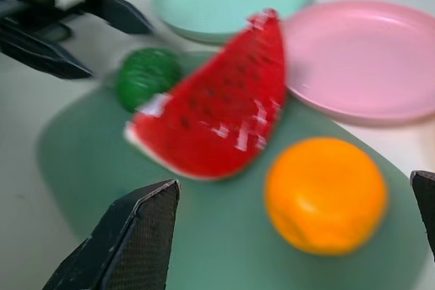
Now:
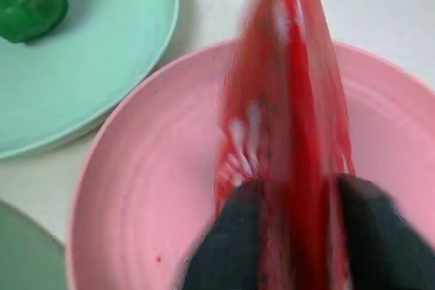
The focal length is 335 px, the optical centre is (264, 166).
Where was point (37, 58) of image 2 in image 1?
[234, 16]
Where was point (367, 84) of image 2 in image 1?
[401, 22]
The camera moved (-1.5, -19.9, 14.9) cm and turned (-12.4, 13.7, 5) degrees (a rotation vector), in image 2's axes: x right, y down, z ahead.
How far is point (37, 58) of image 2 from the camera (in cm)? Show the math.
In image 1: (234, 16)
Lens distortion: small
Without the rotation = (234, 16) rotated by (12.4, -13.7, -5) degrees = (119, -88)
Parallax in y = -88 - 58 = -146 px
Pixels from centre = -88 - 166 = -254 px
Depth = (focal length × move down - pixels from centre × move ahead) / parallax = (335 × (-19.9) - (-254) × 14.9) / (-146) = (-6666.5 - (-3784.6)) / (-146) = -2881.9 / (-146) = 19.7 cm
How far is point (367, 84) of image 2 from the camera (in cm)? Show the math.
In image 1: (401, 22)
Lens distortion: small
Without the rotation = (401, 22) rotated by (12.4, -13.7, -5) degrees = (309, -70)
Parallax in y = -70 - 84 = -154 px
Pixels from centre = -70 - 166 = -236 px
Depth = (focal length × move down - pixels from centre × move ahead) / parallax = (335 × (-19.9) - (-236) × 14.9) / (-154) = (-6666.5 - (-3516.4)) / (-154) = -3150.1 / (-154) = 20.5 cm
